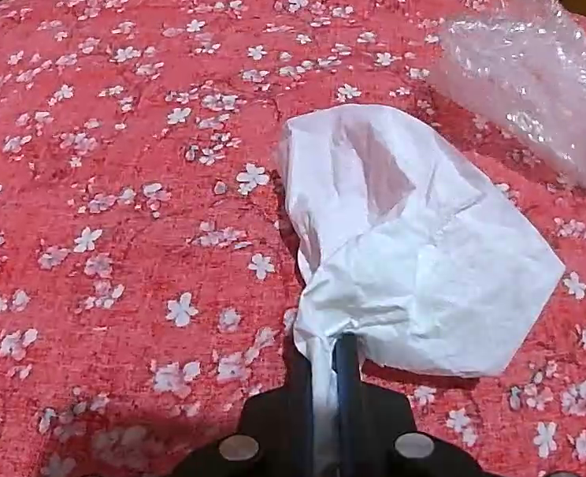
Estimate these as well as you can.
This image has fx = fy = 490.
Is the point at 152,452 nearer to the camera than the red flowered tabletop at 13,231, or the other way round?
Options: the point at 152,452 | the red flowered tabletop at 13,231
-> the point at 152,452
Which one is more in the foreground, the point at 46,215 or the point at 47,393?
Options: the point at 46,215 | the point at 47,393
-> the point at 47,393
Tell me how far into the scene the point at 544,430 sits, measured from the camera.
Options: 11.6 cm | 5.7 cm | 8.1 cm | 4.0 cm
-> 11.6 cm
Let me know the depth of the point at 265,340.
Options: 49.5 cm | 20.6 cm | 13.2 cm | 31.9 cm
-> 13.2 cm
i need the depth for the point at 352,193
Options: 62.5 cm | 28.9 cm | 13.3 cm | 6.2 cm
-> 13.3 cm
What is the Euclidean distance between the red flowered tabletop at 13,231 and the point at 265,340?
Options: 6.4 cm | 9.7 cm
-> 9.7 cm
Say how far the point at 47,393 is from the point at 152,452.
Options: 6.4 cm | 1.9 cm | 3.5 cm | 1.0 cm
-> 3.5 cm
